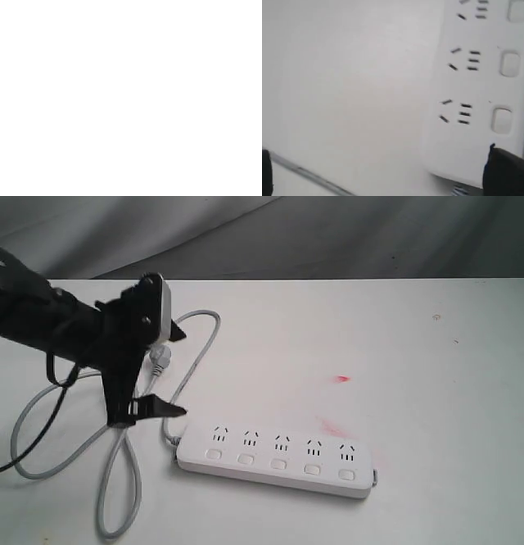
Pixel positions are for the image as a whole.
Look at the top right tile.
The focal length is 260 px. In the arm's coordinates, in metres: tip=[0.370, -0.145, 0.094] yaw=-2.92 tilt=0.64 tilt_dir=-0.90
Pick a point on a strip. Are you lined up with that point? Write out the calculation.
Strip: at (484, 88)
Where the gripper would land if it went straight down: (421, 171)
Gap right in the image: about 0.054 m
Gap up in the image: about 0.064 m
Image right, in the arm's axes = (cos(yaw), sin(yaw)) = (cos(-2.92), sin(-2.92)) = (-0.976, -0.220)
Image up, in the arm's axes = (-sin(yaw), cos(yaw)) = (0.220, -0.976)
Move = gap right * image right + gap up * image up = 0.054 * (-0.976, -0.220) + 0.064 * (0.220, -0.976) = (-0.039, -0.074) m
Target = tip + move = (0.370, -0.145) + (-0.039, -0.074) = (0.331, -0.219) m
Length of the move = sqrt((-0.039)^2 + (-0.074)^2) = 0.084 m
Lined up (within 0.02 m)? 0.084 >= 0.02, so no
